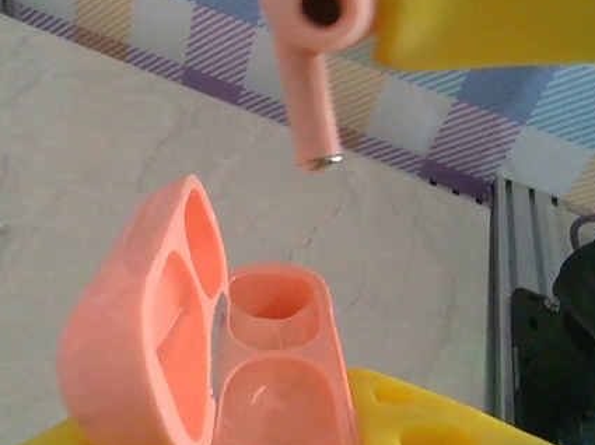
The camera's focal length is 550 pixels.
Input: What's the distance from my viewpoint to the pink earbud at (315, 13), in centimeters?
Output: The pink earbud at (315, 13) sits about 5.6 centimeters away.
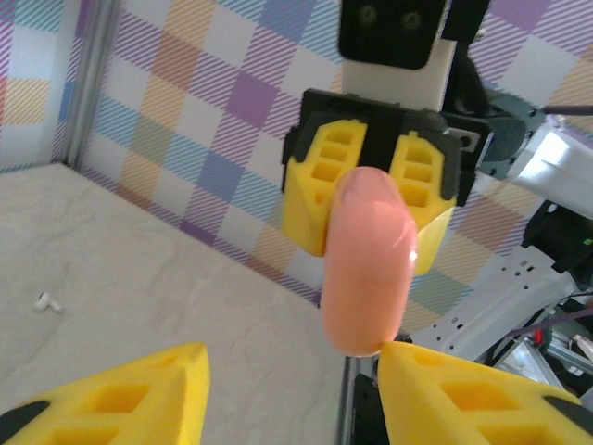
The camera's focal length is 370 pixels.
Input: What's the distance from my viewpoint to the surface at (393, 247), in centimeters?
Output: The surface at (393, 247) sits about 8.0 centimeters away.
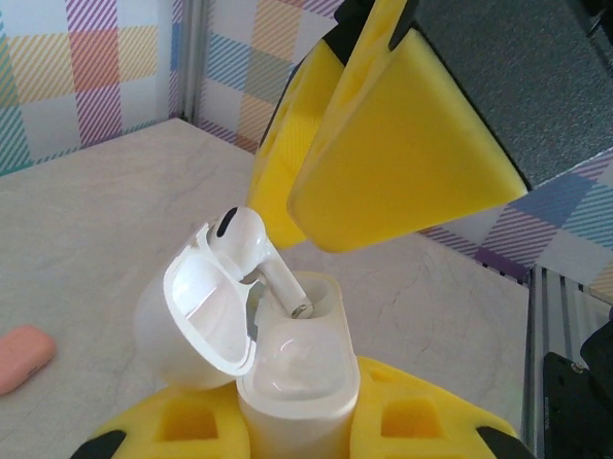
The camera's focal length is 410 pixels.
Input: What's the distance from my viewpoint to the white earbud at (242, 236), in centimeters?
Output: The white earbud at (242, 236) sits about 8.4 centimeters away.
